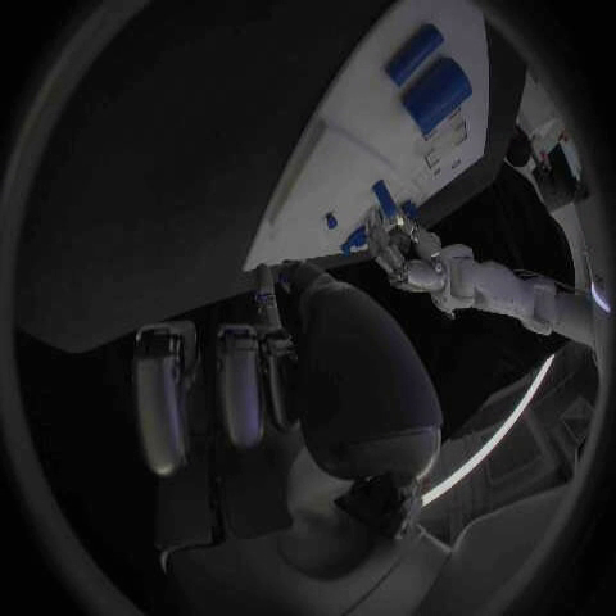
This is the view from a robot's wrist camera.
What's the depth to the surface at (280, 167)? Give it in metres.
0.134m
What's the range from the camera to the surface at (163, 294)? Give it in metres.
0.203m
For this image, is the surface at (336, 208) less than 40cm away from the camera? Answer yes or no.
yes
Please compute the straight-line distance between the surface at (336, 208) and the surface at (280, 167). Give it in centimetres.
9.2cm
